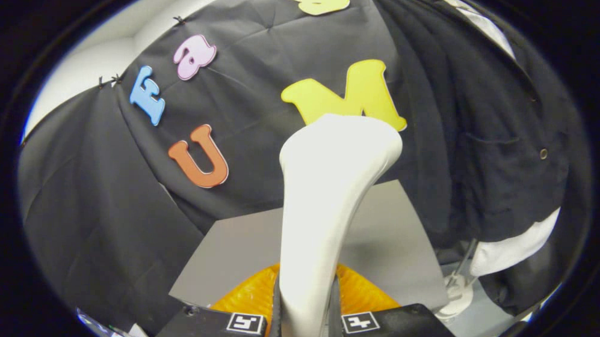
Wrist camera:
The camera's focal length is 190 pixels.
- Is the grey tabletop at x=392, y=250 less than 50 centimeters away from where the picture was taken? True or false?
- true
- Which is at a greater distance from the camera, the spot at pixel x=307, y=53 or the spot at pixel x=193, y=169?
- the spot at pixel x=193, y=169
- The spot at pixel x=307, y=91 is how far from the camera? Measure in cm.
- 59.7 centimeters
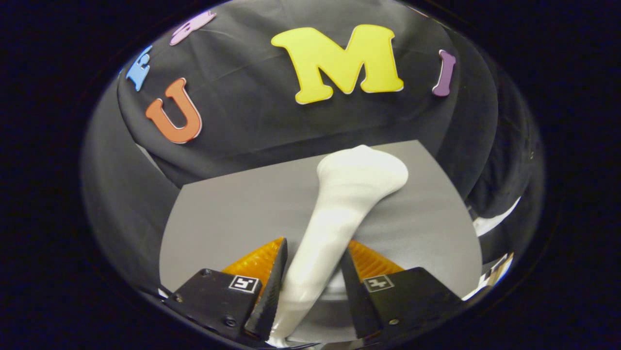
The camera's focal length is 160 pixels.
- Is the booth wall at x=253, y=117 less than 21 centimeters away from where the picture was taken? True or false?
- false
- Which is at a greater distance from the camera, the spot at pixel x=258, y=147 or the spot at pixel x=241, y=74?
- the spot at pixel x=258, y=147
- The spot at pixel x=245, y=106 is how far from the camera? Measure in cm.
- 43.6 centimeters
